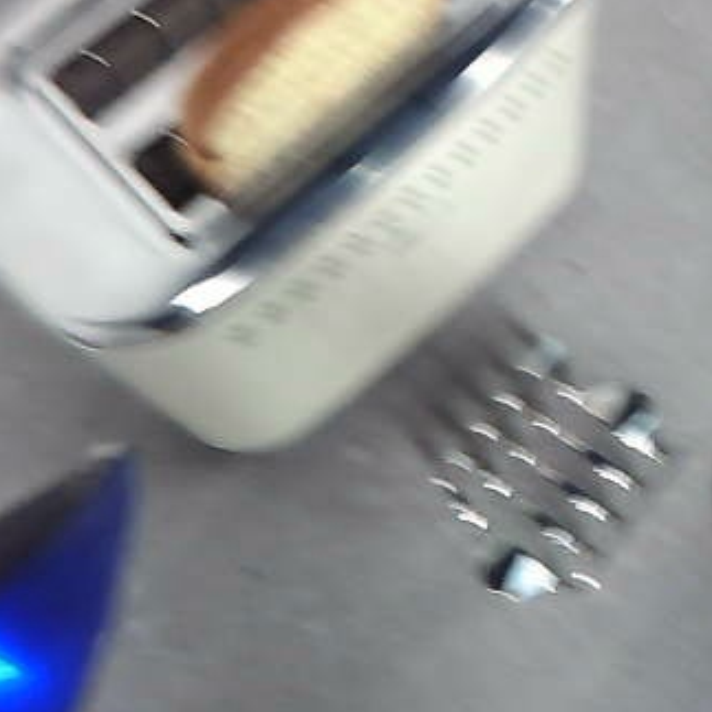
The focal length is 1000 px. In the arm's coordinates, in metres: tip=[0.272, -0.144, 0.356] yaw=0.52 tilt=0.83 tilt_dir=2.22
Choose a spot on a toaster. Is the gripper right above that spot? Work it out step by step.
Toaster: pixel (395, 236)
Where the gripper would land: (547, 687)
Gap right in the picture ≈ -0.044 m
Gap up in the picture ≈ 0.151 m
Picture right, in the arm's axes = (cos(yaw), sin(yaw)) = (cos(0.52), sin(0.52)) = (0.868, 0.497)
Picture up, in the arm's axes = (-sin(yaw), cos(yaw)) = (-0.497, 0.868)
Move = gap right × picture right + gap up × picture up = -0.044 × (0.868, 0.497) + 0.151 × (-0.497, 0.868) = (-0.113, 0.109) m
Target = tip + move = (0.272, -0.144) + (-0.113, 0.109) = (0.159, -0.035) m
Distance to move = √((-0.113)² + 0.109²) = 0.157 m
Lined up (within 0.02 m)? 0.157 ≥ 0.02, so no
